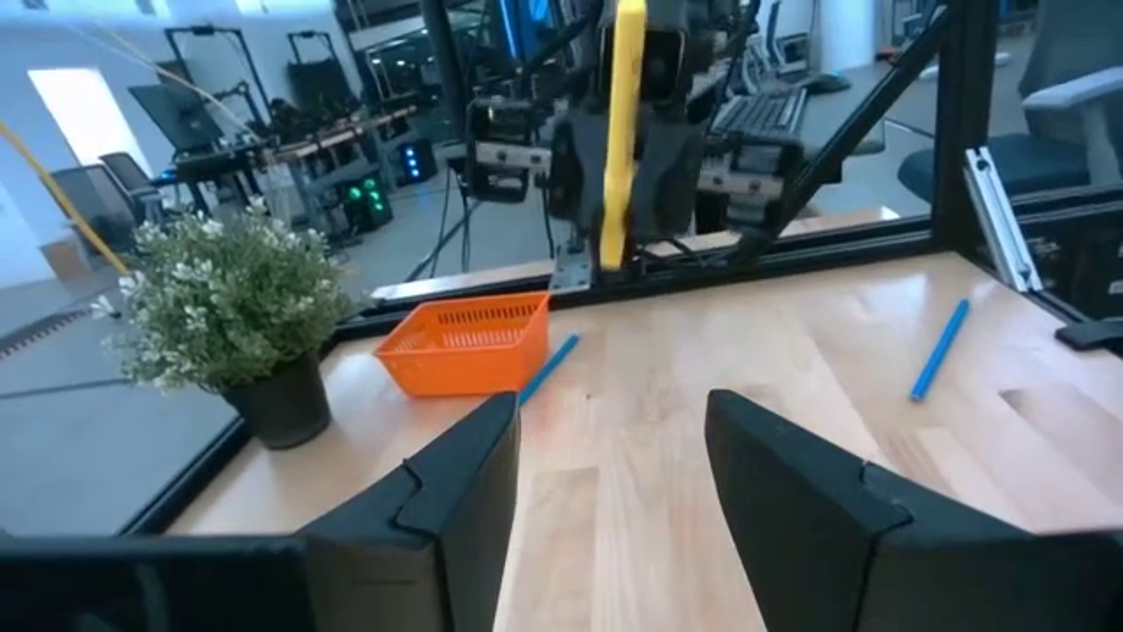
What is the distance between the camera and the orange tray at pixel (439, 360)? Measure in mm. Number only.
528
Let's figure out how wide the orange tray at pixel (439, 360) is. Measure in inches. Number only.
6.3
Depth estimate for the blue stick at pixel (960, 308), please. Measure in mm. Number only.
494
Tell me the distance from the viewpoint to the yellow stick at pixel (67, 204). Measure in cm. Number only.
95.4
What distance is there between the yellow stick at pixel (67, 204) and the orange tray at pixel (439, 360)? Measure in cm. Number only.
87.6
